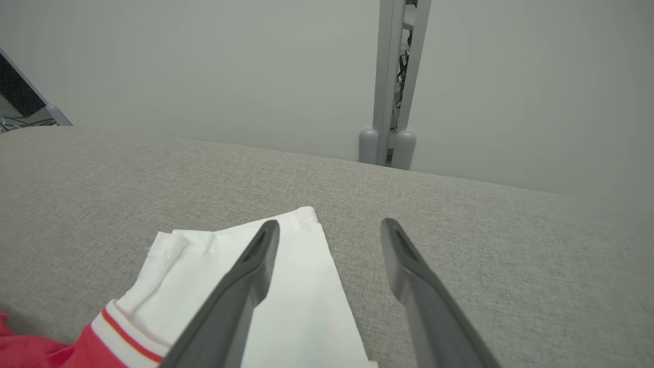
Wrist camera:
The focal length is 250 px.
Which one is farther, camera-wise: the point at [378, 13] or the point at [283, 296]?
the point at [378, 13]
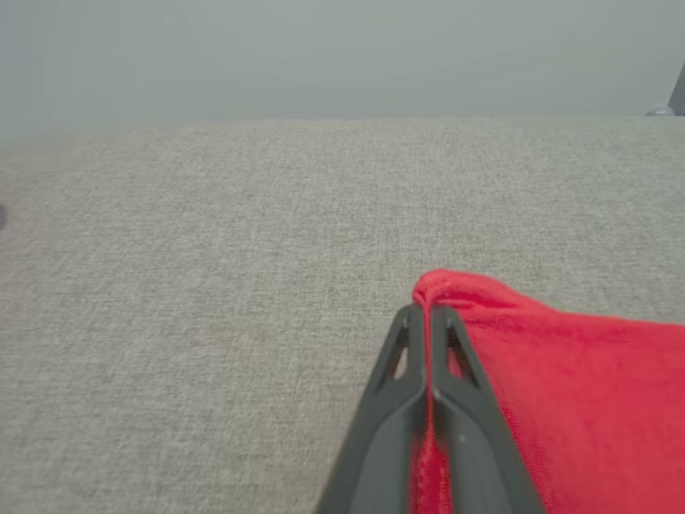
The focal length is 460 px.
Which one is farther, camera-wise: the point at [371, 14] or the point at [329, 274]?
the point at [371, 14]
